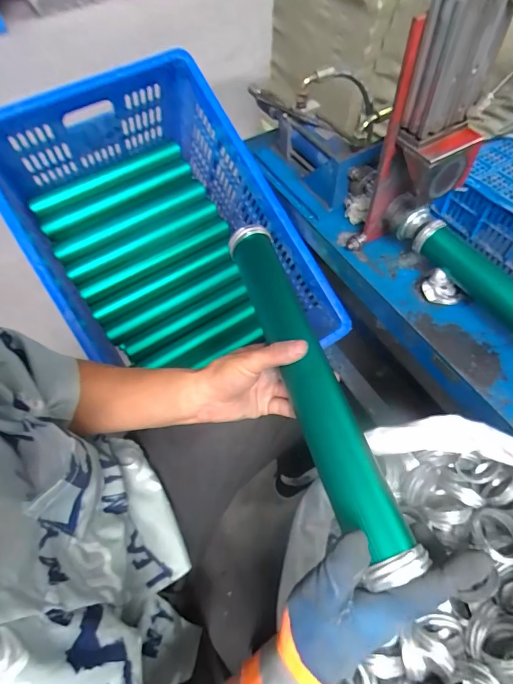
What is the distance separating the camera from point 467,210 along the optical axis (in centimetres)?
100.5

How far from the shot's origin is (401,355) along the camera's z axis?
978mm

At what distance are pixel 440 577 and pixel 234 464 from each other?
334 millimetres

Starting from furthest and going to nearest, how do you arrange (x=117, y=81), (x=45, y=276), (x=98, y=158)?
(x=98, y=158), (x=117, y=81), (x=45, y=276)

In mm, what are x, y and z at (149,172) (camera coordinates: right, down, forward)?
(-274, -432, 978)

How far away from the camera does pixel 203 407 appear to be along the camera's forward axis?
15.32 inches

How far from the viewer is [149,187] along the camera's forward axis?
98.9 cm

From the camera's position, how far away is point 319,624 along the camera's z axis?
0.27m

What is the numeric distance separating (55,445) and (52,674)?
0.525 ft

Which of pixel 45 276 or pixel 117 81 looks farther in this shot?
pixel 117 81

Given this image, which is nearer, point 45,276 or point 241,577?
point 45,276

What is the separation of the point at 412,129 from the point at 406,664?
0.62 m

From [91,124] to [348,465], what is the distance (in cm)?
89.0

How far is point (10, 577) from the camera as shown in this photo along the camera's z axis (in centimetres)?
25.2

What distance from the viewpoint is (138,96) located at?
2.785 ft

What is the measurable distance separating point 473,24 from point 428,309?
1.131 feet

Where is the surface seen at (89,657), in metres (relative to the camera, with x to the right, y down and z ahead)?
(-0.122, 0.230, 0.279)

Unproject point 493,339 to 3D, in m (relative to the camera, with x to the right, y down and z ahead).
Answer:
(0.349, -0.004, 0.563)

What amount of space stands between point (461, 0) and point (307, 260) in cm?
47.1

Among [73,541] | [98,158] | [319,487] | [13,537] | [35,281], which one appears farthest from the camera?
[35,281]

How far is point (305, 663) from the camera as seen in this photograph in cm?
28.2

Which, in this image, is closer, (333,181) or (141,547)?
(141,547)

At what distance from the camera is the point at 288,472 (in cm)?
81.9
